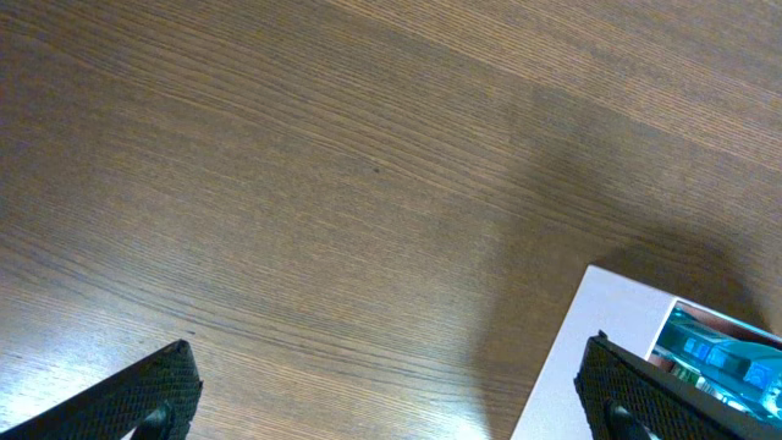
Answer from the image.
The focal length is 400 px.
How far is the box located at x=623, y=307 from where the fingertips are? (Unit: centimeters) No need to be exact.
Around 24 cm, I'd say.

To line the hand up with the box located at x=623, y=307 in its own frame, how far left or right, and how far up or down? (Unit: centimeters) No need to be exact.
Move the gripper 16 cm to the right and 10 cm down.

